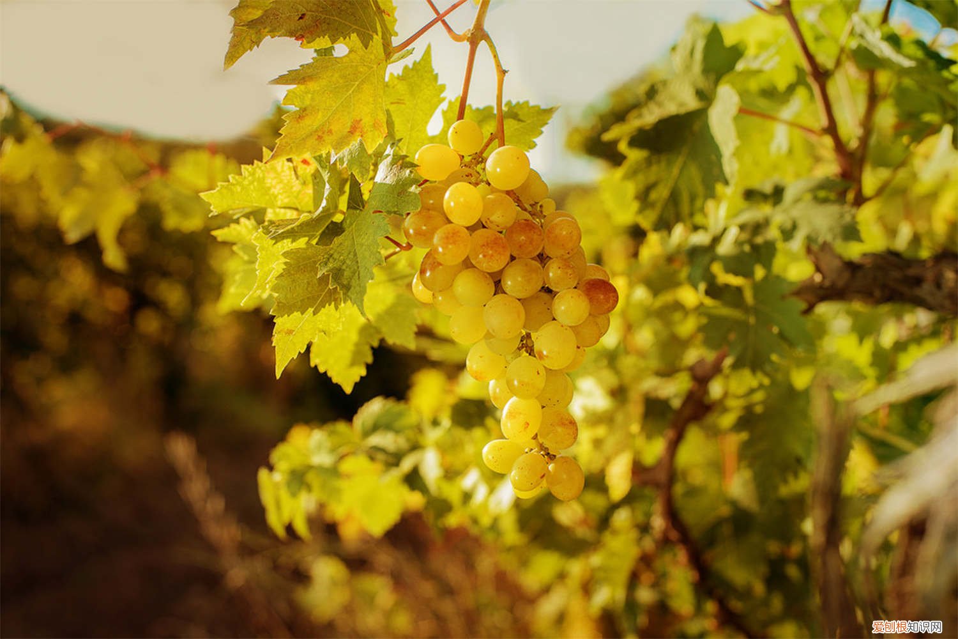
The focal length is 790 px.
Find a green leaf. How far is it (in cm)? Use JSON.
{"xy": [334, 103], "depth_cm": 37.1}
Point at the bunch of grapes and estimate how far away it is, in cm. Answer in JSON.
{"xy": [509, 298], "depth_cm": 37.1}
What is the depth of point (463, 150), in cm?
37.9
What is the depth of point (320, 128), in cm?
37.2
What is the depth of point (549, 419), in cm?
38.5
